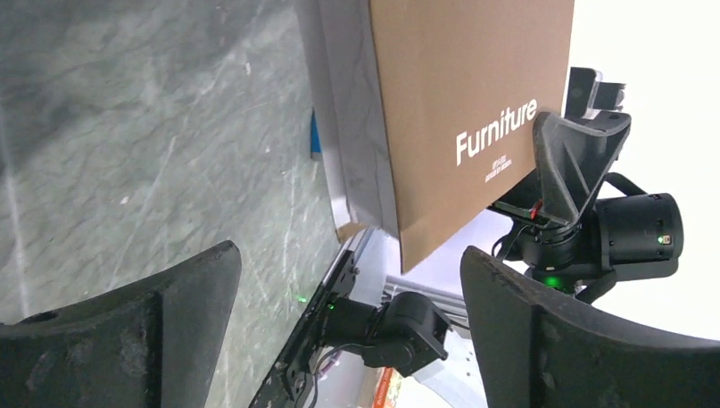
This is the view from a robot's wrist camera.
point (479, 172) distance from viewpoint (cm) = 18.0
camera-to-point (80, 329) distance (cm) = 6.8
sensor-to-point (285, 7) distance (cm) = 30.6
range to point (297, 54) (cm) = 33.6
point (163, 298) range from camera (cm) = 9.3
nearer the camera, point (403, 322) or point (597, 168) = point (597, 168)
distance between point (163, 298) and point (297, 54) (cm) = 28.7
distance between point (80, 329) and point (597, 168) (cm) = 28.8
